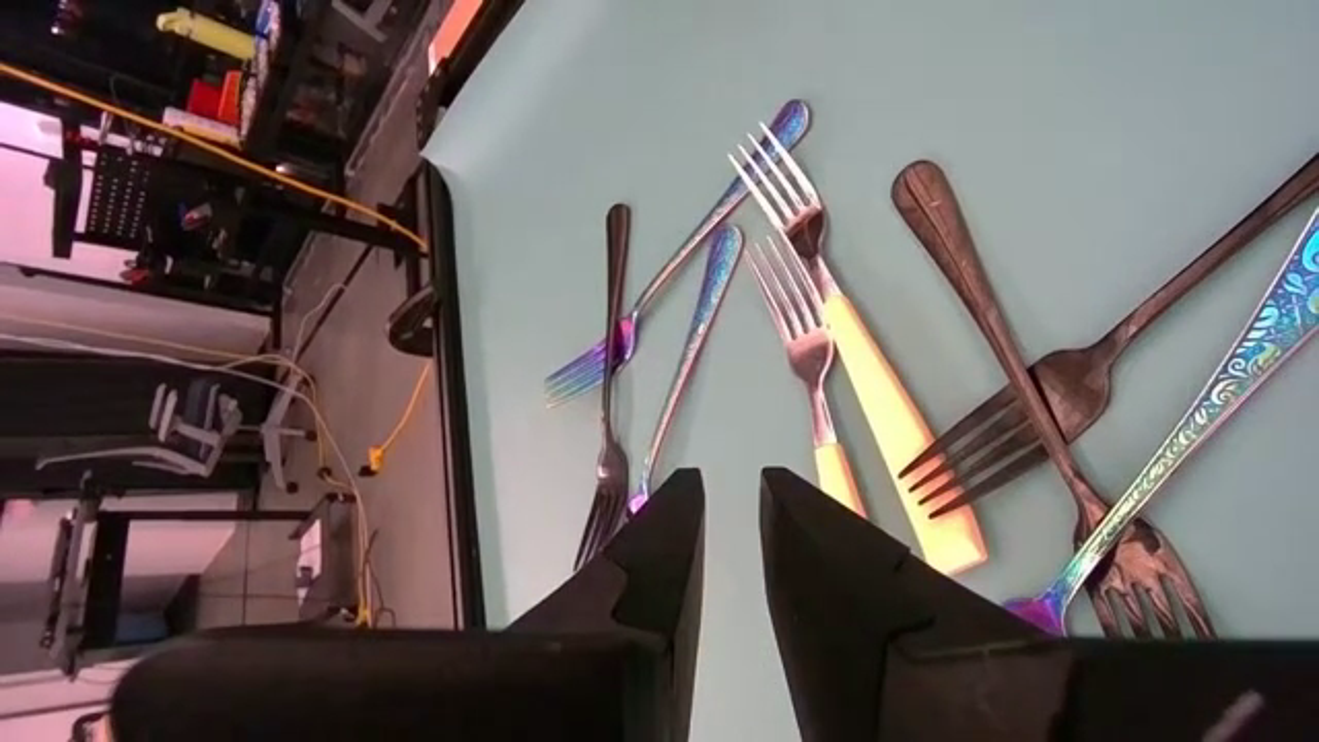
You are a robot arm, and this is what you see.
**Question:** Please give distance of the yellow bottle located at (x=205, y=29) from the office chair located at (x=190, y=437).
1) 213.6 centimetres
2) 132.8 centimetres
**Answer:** 1

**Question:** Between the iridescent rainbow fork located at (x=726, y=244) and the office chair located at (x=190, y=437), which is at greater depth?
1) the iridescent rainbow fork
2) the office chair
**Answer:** 2

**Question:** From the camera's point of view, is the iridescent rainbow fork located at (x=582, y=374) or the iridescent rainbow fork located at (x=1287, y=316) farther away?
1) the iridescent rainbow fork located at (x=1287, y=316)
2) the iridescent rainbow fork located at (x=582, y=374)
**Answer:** 2

